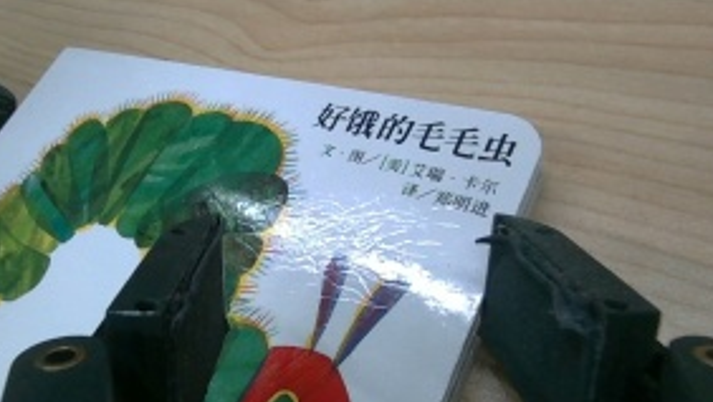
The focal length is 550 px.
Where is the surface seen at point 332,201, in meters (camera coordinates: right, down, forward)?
(-0.005, 0.000, 0.115)

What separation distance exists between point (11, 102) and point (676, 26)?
0.218 meters

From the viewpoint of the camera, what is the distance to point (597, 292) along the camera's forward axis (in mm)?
71

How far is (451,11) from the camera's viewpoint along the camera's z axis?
171mm

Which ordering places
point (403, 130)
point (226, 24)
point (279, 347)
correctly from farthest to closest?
point (226, 24), point (403, 130), point (279, 347)

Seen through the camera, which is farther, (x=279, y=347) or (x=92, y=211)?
(x=92, y=211)

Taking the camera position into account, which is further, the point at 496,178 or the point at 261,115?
the point at 261,115

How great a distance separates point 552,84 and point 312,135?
0.063 m

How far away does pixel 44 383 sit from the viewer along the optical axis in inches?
2.24

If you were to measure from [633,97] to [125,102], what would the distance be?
14.8 centimetres

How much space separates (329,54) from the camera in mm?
178

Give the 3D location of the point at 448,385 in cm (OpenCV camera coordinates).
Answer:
(1.4, 2.9, 8.7)

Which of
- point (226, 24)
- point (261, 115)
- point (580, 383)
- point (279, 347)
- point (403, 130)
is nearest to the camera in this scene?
point (580, 383)

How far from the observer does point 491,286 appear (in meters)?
0.092

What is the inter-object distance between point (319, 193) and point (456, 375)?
48 mm

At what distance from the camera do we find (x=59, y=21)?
250 mm

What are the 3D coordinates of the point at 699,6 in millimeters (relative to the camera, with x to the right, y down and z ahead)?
(84, -48, 145)

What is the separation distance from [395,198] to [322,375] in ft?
0.120

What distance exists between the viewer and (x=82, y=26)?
0.786 feet

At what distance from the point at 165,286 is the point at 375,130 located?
0.227ft

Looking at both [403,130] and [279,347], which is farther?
[403,130]

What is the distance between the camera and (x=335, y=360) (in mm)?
93

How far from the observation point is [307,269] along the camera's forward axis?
0.105m
